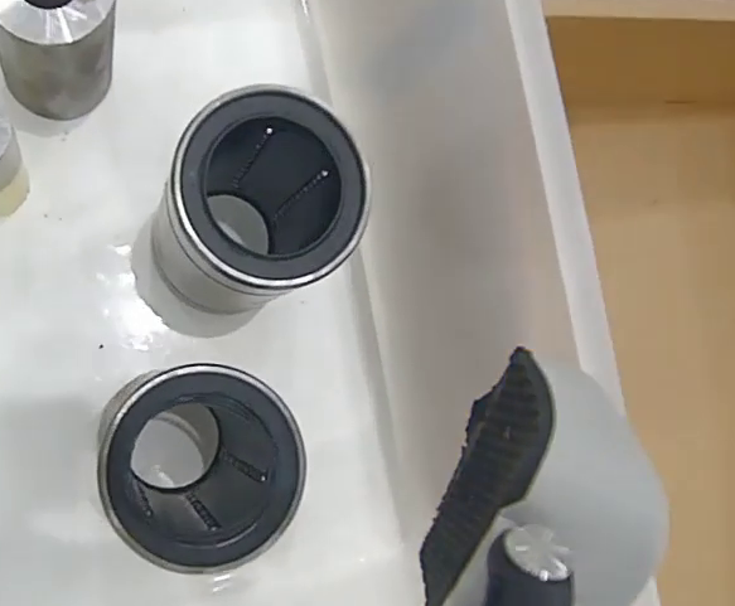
[request] Point to an upright metal sleeve.
[reply] (197, 480)
[request] The plain steel cylinder @ (46, 13) — depth in centimetres? Digits only.
[reply] 15.6
